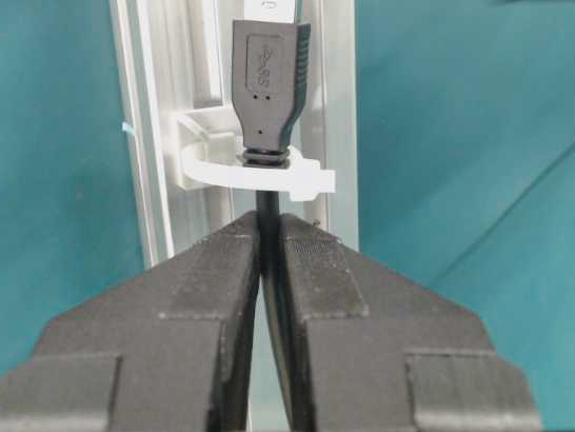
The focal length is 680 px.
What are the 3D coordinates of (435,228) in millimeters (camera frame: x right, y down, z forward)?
(56, 5, 260)

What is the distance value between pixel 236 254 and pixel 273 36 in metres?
0.05

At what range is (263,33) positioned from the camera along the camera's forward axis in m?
0.14

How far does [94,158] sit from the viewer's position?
0.19 metres

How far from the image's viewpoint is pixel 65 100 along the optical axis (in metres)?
0.18

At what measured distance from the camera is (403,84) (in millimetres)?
234

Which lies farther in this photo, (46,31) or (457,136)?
(457,136)

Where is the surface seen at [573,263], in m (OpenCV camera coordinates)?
(0.126, 0.021, 0.303)

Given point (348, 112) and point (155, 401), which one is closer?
point (155, 401)

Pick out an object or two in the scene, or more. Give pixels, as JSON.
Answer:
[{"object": "USB cable", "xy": [270, 202]}]

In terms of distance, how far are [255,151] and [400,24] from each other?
0.318 feet

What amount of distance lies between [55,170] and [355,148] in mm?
86

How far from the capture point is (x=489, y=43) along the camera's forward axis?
245mm

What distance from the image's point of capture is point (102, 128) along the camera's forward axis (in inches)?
7.51

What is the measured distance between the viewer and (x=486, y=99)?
0.25 metres

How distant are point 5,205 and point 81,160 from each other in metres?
0.02

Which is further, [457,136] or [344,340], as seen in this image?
[457,136]

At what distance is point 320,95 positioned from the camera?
7.56 inches
